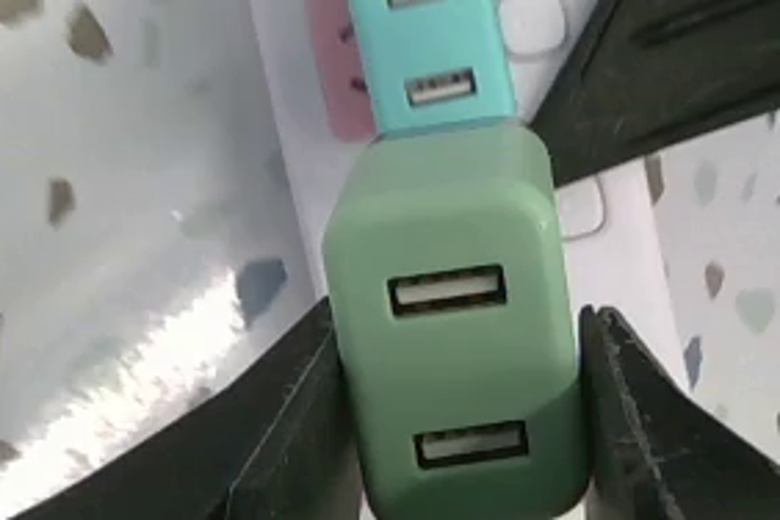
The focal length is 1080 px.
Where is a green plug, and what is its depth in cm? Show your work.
Pixel: (443, 242)
Edge pixels: (340, 348), (570, 313)
Apparent span = sqrt((570 - 340)**2 + (348 - 313)**2) = 233 px
Actual span ~ 2.6 cm
Depth = focal length * actual span / apparent span = 1080 * 2.6 / 233 = 12.1 cm
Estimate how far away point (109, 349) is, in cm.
23.2
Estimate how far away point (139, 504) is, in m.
0.08
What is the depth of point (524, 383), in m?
0.12
